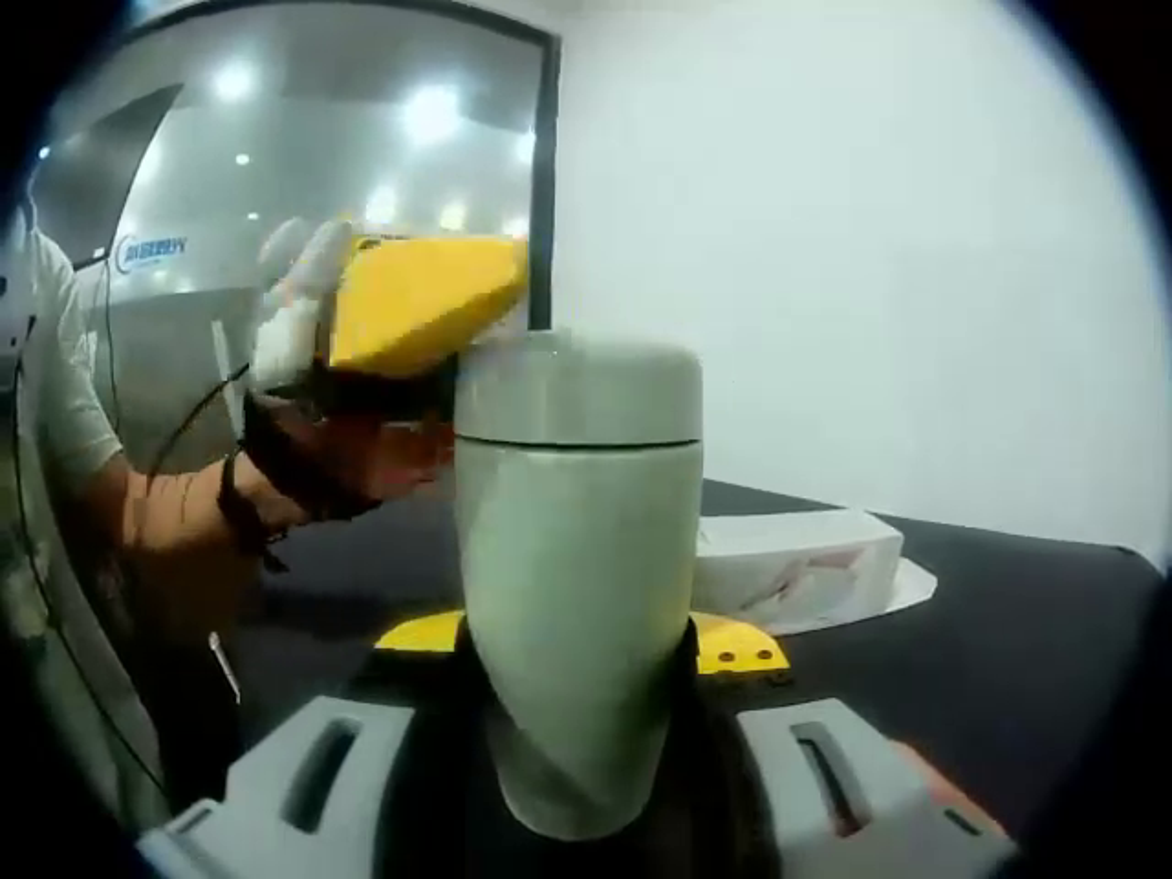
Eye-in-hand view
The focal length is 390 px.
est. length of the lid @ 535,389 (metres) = 0.05
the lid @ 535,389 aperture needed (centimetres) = 2
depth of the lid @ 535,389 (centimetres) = 7
